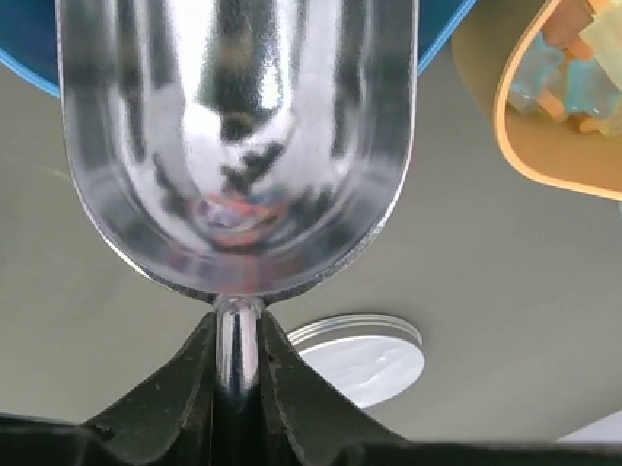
(1) What's the depth of the spot at x=283, y=57 in this frame in millimeters? Answer in JSON.
Solution: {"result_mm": 101}
(2) From where the camera sits, does the spot at x=490, y=82 lie nearer than the spot at x=8, y=398? Answer in JSON.
Solution: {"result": true}
(3) The spot at x=501, y=124 vs the spot at x=109, y=364, which is nearer the lens? Answer in JSON.
Solution: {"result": "spot at x=501, y=124"}
(4) Report the depth value at the spot at x=26, y=107. Answer in millimeters. Answer in JSON.
Solution: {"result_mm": 164}
